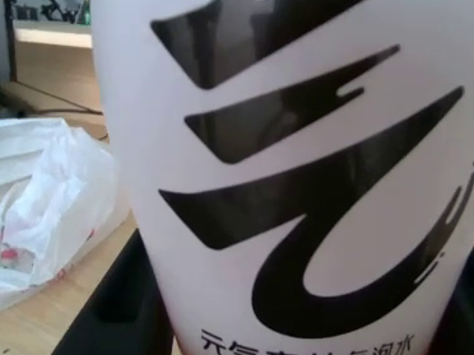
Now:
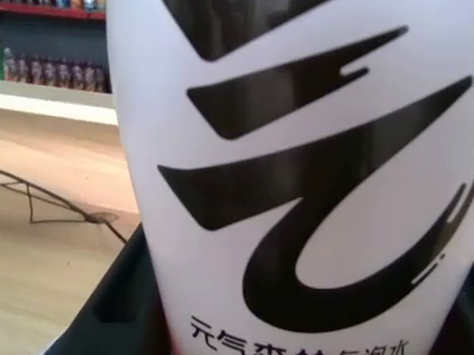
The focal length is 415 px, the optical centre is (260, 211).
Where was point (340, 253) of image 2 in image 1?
moved
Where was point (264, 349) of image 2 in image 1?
moved
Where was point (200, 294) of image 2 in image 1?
moved
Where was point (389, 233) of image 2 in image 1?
moved
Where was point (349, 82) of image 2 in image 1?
moved
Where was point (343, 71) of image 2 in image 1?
moved
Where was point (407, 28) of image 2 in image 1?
moved
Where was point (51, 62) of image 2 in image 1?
hidden
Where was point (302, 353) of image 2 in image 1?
moved
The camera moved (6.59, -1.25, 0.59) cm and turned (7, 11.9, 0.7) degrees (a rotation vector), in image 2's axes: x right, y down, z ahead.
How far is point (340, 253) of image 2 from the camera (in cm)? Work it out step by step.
In image 1: it moved, so can't triangulate
Estimated depth ≈ 6.2 cm
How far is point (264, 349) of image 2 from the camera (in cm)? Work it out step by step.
In image 1: it moved, so can't triangulate
Estimated depth ≈ 7.3 cm
